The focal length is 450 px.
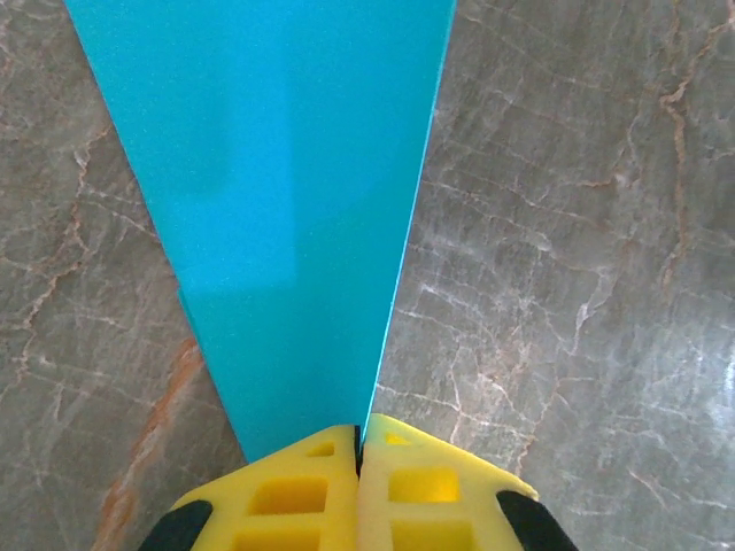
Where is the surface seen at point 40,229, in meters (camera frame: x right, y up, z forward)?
(-0.068, 0.010, 0.095)

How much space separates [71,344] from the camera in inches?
3.66

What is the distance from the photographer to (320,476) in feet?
0.231

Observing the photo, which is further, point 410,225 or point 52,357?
point 410,225

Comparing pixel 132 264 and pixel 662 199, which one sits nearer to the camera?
pixel 132 264

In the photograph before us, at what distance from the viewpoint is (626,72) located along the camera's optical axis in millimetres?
142

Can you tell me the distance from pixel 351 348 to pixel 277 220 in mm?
34

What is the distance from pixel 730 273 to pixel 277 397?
140mm

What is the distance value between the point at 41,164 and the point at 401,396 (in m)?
0.096

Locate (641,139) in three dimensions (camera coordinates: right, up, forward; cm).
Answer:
(8.6, 4.2, 13.8)

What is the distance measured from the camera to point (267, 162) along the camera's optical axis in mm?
105

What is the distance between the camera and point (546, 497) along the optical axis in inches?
4.38

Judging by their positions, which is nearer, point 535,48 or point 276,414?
point 276,414

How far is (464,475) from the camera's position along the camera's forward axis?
2.65 inches

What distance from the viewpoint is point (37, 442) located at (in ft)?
0.291

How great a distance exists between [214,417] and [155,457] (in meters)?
0.014

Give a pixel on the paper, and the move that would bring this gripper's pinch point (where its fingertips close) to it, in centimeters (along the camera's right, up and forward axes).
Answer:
(287, 207), offset (-1.8, 5.1, 1.1)

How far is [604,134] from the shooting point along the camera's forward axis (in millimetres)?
135
